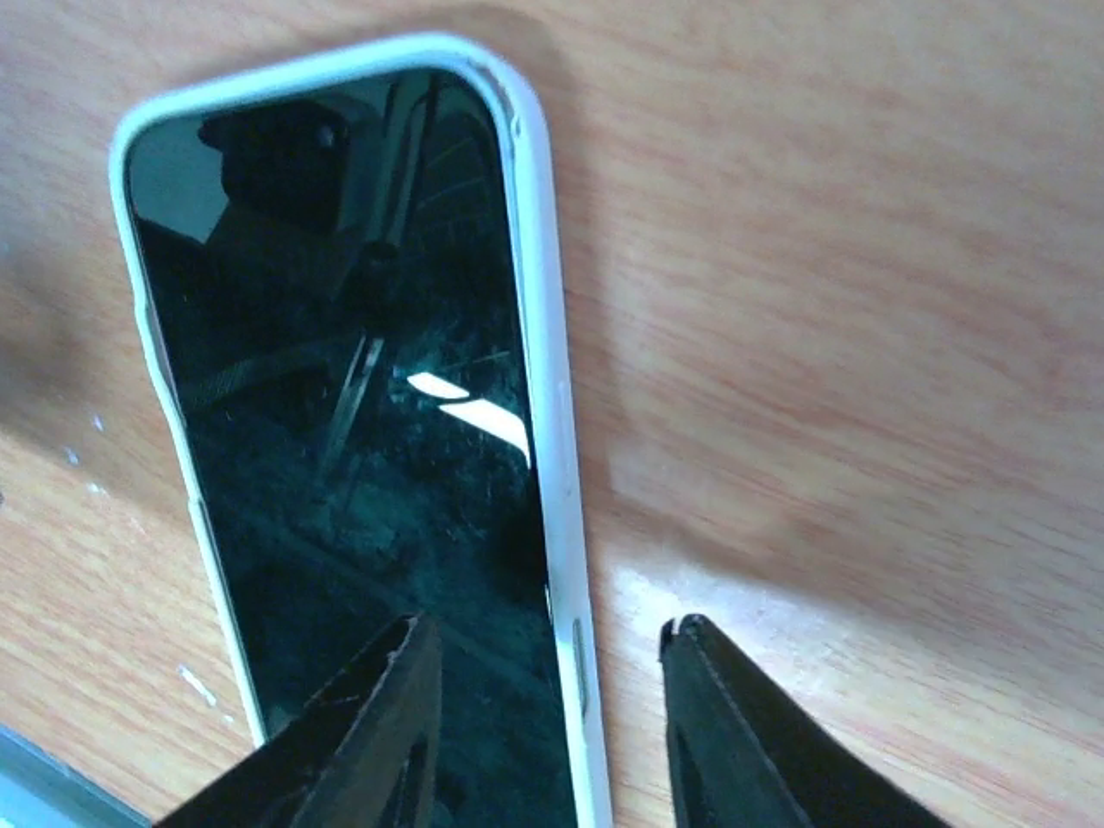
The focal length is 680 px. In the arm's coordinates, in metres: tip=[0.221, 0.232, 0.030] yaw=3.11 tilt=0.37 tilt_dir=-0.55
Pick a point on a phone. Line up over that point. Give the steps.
Phone: pixel (335, 216)
Spot straight below the gripper: (583, 593)
Gap right in the image ≈ -0.039 m
Gap up in the image ≈ 0.059 m
Image right, in the arm's axes = (cos(yaw), sin(yaw)) = (cos(3.11), sin(3.11)) = (-1.000, 0.032)
Image up, in the arm's axes = (-sin(yaw), cos(yaw)) = (-0.032, -1.000)
Move = gap right × image right + gap up × image up = -0.039 × (-1.000, 0.032) + 0.059 × (-0.032, -1.000) = (0.037, -0.060) m
Target = tip + move = (0.221, 0.232) + (0.037, -0.060) = (0.258, 0.172) m
Distance to move = √(0.037² + (-0.060)²) = 0.070 m
Lined up before moving (within 0.02 m)? 0.070 ≥ 0.02, so no
